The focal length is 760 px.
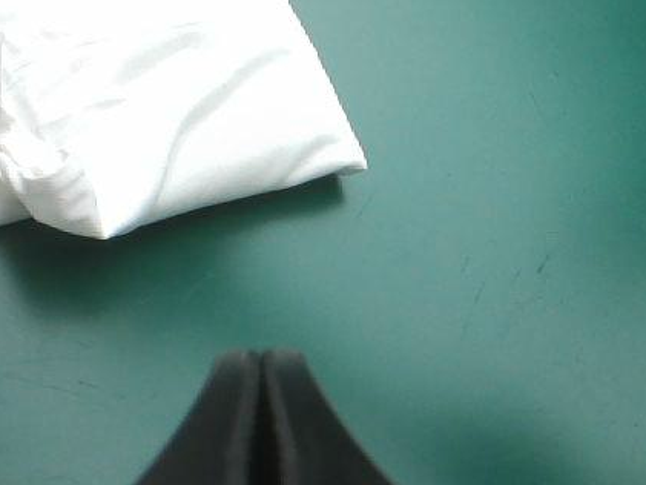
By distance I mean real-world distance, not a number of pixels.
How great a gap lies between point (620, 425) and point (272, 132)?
24.5 centimetres

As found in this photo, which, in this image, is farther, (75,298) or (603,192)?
(603,192)

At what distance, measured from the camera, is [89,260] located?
0.376 meters

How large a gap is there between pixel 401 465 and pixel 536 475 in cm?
7.2

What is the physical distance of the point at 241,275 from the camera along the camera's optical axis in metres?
0.400

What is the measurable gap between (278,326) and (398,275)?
0.265 feet

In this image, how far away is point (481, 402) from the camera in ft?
1.339

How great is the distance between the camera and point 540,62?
1.882 feet

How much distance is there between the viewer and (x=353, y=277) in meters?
0.422

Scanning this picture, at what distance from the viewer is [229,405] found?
0.318 ft

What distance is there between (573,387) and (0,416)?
29.4cm

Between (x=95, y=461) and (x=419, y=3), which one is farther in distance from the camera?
(x=419, y=3)

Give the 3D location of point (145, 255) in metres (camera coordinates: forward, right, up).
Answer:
(0.387, -0.092, -0.007)

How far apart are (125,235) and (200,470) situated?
0.322m

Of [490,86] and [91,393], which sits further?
[490,86]

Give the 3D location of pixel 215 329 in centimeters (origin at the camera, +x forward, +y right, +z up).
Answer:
(37.9, -5.4, -4.4)

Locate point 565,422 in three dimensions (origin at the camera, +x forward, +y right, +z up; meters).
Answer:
(0.419, 0.126, -0.094)

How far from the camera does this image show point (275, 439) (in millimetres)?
91

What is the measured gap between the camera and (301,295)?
0.405 metres

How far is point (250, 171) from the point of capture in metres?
0.420

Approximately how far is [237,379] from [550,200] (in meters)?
0.429
